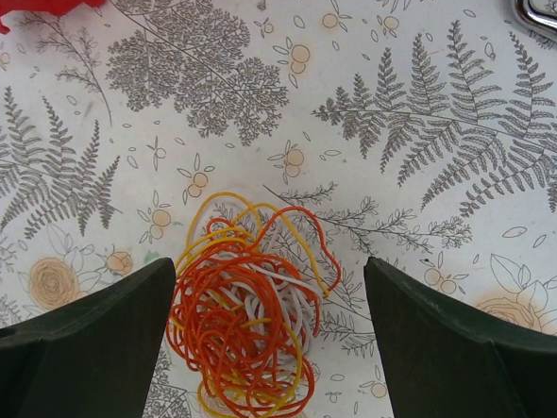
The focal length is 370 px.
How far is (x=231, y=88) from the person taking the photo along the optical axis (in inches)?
8.87

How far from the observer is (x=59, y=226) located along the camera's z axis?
0.828 feet

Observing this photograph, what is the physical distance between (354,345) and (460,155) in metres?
0.126

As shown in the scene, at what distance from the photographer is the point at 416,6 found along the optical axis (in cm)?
20.5

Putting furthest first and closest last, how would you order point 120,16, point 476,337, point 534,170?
point 120,16
point 534,170
point 476,337

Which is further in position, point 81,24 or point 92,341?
point 81,24

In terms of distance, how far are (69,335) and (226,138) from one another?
0.170 m

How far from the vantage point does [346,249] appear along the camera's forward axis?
0.220m

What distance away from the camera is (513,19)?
0.648ft

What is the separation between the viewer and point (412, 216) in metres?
0.213

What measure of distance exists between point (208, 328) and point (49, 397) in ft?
0.385

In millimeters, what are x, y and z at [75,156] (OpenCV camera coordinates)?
(-137, -36, 246)

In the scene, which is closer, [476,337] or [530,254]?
[476,337]

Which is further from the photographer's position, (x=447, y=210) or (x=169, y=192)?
(x=169, y=192)

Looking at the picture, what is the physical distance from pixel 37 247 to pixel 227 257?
0.499ft

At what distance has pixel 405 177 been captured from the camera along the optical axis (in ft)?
0.695

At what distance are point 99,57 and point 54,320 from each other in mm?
210

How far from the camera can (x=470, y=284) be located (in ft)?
0.688

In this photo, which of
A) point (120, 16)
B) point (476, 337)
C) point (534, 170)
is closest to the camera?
point (476, 337)

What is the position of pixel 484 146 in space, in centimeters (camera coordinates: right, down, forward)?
(11.3, -3.4, 20.4)

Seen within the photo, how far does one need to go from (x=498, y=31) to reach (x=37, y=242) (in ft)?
1.036

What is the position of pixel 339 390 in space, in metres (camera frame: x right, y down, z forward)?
(0.038, 0.112, 0.226)

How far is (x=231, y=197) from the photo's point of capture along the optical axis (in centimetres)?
23.0
